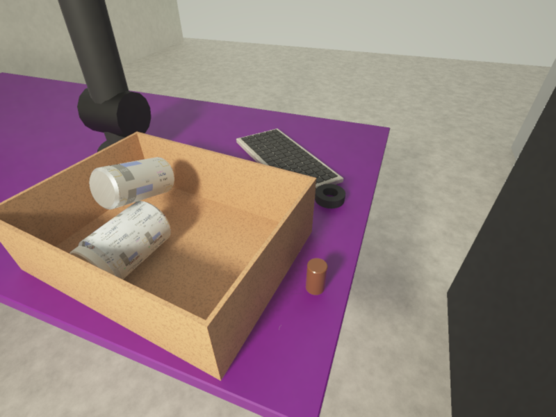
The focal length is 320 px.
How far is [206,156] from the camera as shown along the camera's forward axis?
0.608 m

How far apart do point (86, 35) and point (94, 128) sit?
205 mm

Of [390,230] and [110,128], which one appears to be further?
[390,230]

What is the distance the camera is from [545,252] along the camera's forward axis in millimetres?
649

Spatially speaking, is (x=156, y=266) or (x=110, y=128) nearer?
(x=156, y=266)

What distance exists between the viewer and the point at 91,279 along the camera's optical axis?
15.65 inches

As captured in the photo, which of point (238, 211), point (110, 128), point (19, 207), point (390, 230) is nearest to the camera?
point (19, 207)

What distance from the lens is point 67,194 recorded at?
564 millimetres

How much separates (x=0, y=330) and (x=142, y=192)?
1111mm

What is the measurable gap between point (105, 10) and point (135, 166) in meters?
0.359

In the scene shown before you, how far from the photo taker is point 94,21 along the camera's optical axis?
0.615 metres

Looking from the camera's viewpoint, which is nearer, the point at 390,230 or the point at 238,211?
the point at 238,211

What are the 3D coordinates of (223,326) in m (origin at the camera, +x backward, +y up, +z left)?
(-0.354, -0.131, 0.060)

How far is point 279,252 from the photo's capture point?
1.515 feet

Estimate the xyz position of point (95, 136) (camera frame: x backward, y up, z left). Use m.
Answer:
(-0.920, 0.207, 0.525)

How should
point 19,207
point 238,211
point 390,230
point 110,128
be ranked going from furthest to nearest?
1. point 390,230
2. point 110,128
3. point 238,211
4. point 19,207

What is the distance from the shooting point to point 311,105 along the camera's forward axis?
2.831m

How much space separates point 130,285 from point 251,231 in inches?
10.65

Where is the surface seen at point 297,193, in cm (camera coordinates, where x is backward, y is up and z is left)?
(-55.8, 2.6, -3.3)

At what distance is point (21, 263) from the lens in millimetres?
513

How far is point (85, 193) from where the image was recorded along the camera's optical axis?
595 mm

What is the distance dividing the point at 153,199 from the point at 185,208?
8.3 cm

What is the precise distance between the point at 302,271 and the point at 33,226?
17.70 inches
